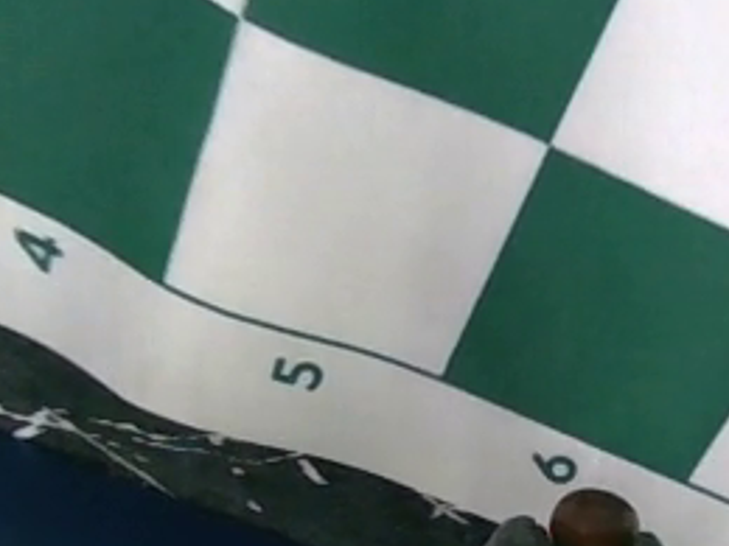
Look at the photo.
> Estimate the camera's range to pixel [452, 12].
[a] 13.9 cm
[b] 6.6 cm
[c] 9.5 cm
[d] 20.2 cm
a
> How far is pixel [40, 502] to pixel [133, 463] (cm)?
1.4 cm
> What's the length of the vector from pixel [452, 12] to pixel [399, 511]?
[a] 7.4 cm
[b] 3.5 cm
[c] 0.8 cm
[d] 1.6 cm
a
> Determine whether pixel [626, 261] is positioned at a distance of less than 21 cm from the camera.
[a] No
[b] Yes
b
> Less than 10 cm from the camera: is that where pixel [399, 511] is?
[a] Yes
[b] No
b
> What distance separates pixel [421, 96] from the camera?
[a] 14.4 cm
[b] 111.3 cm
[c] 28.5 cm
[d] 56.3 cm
a
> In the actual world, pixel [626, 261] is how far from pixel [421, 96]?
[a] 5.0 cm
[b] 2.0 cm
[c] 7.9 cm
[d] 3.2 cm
d
